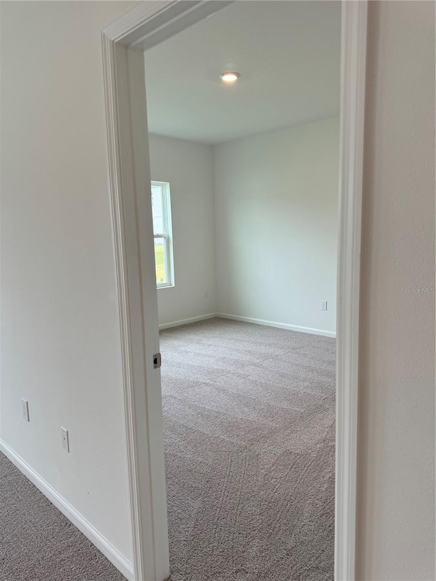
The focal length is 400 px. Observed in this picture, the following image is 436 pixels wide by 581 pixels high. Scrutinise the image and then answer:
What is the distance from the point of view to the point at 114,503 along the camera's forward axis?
5.34 ft

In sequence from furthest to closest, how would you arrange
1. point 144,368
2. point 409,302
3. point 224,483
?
point 224,483
point 144,368
point 409,302

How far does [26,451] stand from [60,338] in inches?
37.1

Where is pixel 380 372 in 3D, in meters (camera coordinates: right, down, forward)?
(0.34, 0.17, 0.82)

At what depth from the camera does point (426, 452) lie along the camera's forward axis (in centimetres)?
78

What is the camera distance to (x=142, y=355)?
1.43 meters

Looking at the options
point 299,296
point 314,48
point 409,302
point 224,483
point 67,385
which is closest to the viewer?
point 409,302

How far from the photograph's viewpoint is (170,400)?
3227 millimetres

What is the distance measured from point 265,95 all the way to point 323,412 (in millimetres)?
2778

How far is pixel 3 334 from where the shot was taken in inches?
90.6

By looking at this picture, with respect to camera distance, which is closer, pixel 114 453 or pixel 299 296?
pixel 114 453

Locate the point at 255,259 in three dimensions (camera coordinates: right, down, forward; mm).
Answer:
(520, -429, 5582)

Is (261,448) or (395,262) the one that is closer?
(395,262)

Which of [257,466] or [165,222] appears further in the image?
[165,222]

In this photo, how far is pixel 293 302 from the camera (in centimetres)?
527

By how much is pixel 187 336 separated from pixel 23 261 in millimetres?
3268

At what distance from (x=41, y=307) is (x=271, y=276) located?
3.88m

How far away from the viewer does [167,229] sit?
18.0ft

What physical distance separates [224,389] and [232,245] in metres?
2.84

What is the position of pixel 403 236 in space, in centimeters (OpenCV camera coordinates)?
(36, -10, 77)

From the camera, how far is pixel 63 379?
182cm

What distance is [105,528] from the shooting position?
171cm

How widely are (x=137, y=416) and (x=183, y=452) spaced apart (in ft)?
3.85
